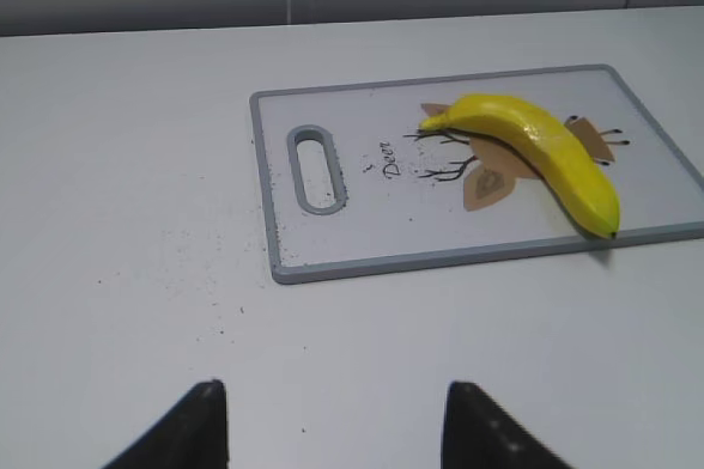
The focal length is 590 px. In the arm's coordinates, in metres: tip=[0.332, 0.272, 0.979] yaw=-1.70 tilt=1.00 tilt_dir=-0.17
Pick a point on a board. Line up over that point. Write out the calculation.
Board: at (267, 180)
Spot straight below the gripper: below the image
Gap right in the image ≈ -0.035 m
Gap up in the image ≈ 0.304 m
Image right, in the arm's axes = (cos(yaw), sin(yaw)) = (cos(-1.70), sin(-1.70)) = (-0.129, -0.992)
Image up, in the arm's axes = (-sin(yaw), cos(yaw)) = (0.992, -0.129)
Move = gap right × image right + gap up × image up = -0.035 × (-0.129, -0.992) + 0.304 × (0.992, -0.129) = (0.306, -0.004) m
Target = tip + move = (0.332, 0.272) + (0.306, -0.004) = (0.638, 0.268) m
Length of the move = √(0.306² + (-0.004)²) = 0.306 m
Lined up before moving (within 0.02 m)? 0.306 ≥ 0.02, so no
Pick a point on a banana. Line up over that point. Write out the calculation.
Banana: at (539, 151)
Spot straight below the gripper: below the image
Gap right in the image ≈ 0.182 m
Gap up in the image ≈ 0.317 m
Image right, in the arm's axes = (cos(yaw), sin(yaw)) = (cos(-1.70), sin(-1.70)) = (-0.129, -0.992)
Image up, in the arm's axes = (-sin(yaw), cos(yaw)) = (0.992, -0.129)
Move = gap right × image right + gap up × image up = 0.182 × (-0.129, -0.992) + 0.317 × (0.992, -0.129) = (0.291, -0.221) m
Target = tip + move = (0.332, 0.272) + (0.291, -0.221) = (0.623, 0.051) m
Length of the move = √(0.291² + (-0.221)²) = 0.365 m
Lined up before moving (within 0.02 m)? 0.365 ≥ 0.02, so no
